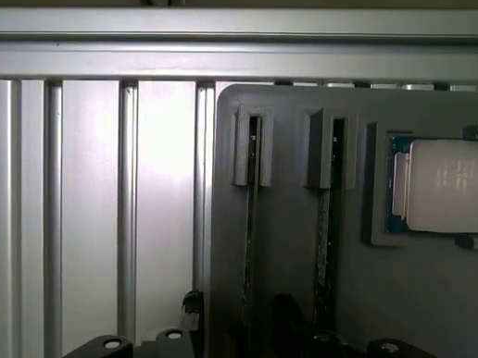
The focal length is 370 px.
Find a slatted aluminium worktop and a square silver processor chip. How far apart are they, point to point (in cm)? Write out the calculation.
Slatted aluminium worktop: at (89, 197), depth: about 18.8 cm
Square silver processor chip: at (451, 185), depth: about 16.3 cm
Offset in the image plane: about 17.1 cm
Depth offset = 18.8 - 16.3 = 2.5 cm
Straight-line distance = sqrt(offset in the image plane^2 + depth offset^2) = sqrt(17.1^2 + 2.5^2) = 17.3 cm
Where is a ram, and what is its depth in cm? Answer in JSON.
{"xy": [251, 233], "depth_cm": 17.1}
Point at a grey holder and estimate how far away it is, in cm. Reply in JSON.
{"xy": [422, 299], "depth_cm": 17.7}
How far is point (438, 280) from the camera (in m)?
0.177
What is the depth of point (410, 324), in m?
0.178
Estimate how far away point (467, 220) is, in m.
0.164
